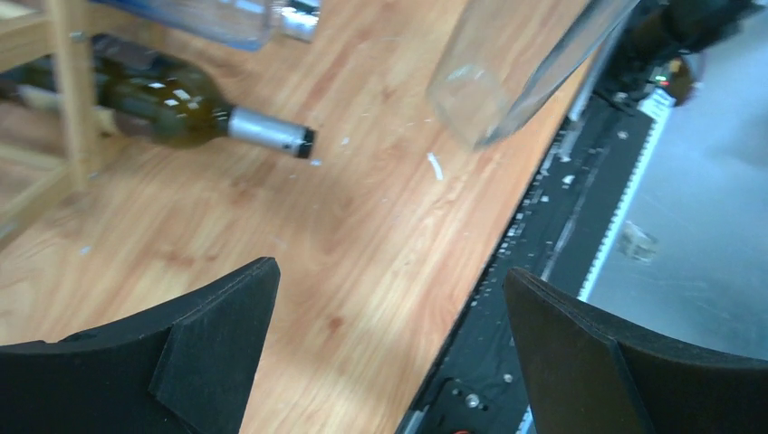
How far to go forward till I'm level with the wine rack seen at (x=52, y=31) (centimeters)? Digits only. 15
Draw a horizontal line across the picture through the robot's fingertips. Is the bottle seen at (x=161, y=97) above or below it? Above
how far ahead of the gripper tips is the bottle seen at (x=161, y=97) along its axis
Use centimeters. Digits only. 18
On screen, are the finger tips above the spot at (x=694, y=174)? No
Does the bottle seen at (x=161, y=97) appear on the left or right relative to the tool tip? left
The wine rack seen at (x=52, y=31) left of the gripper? Yes
